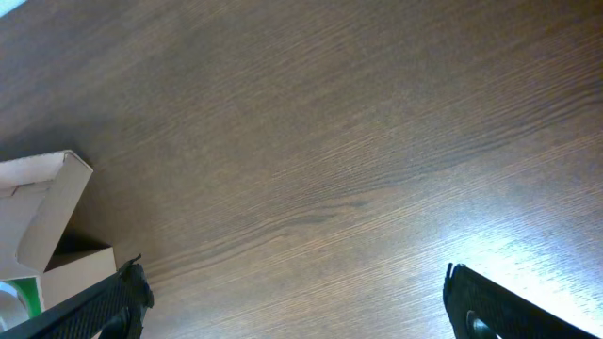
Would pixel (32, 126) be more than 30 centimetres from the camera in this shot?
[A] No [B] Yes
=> B
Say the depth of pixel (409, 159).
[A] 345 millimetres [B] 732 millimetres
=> A
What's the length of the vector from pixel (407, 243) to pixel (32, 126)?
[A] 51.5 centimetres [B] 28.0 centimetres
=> A
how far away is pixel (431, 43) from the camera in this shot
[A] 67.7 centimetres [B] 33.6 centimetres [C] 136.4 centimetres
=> B
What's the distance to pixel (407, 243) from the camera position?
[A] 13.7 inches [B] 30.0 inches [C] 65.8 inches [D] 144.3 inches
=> A
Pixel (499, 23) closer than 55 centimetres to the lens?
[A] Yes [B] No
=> A
